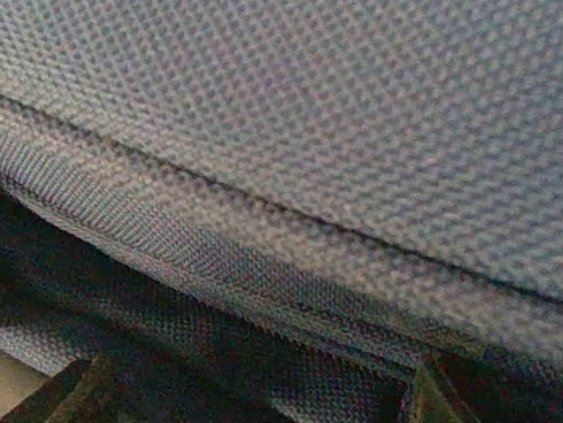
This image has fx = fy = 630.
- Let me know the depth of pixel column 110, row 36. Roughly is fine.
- The camera is 7 cm from pixel column 110, row 36.
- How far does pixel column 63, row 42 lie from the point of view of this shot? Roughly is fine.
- Roughly 7 cm from the viewpoint.
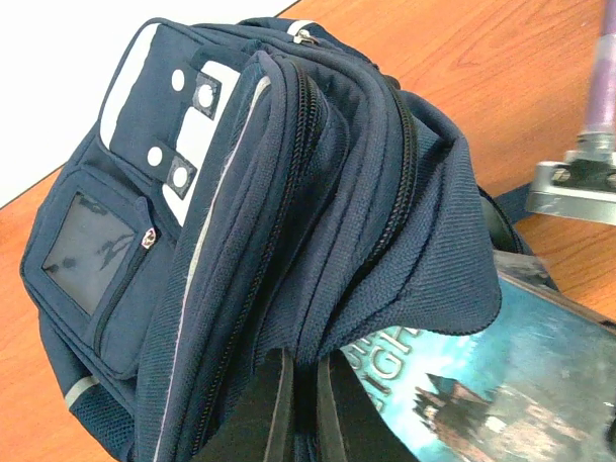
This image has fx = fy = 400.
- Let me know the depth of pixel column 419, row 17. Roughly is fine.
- The camera is 40 cm from pixel column 419, row 17.
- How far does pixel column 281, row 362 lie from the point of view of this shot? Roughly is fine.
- Roughly 8 cm from the viewpoint.
